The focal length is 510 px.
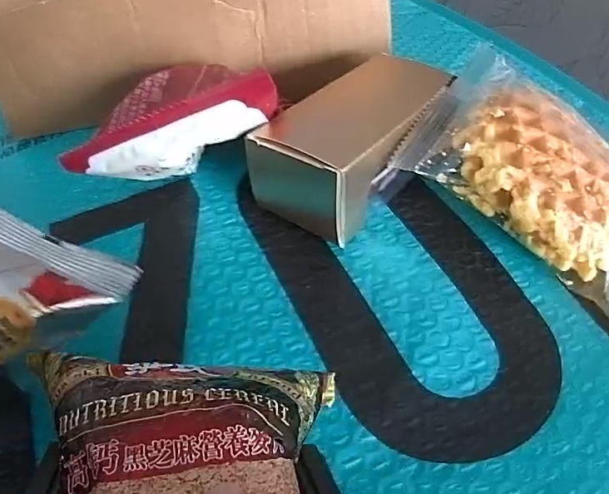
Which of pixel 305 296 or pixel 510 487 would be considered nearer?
pixel 510 487

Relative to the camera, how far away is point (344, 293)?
0.603ft

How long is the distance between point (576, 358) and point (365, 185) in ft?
0.321

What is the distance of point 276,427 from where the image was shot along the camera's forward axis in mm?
101

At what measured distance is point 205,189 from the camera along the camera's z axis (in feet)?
0.760

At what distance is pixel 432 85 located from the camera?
0.715ft

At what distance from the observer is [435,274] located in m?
0.188

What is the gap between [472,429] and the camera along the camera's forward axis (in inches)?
5.65

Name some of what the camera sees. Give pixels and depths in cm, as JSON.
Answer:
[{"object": "brown cereal bag", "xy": [182, 493], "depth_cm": 8.2}]

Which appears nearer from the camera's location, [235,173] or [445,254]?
[445,254]

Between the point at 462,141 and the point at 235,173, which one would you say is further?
the point at 235,173

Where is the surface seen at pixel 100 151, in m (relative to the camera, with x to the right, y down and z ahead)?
(-0.082, -0.041, 0.198)

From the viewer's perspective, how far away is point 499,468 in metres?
0.133

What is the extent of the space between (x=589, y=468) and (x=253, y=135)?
0.163 metres

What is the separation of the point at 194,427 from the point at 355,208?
0.385 ft

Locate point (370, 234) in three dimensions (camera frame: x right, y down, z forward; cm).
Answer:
(2.7, -0.5, 20.5)

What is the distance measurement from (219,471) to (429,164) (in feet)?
0.450

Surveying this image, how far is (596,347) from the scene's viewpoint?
16.1 centimetres
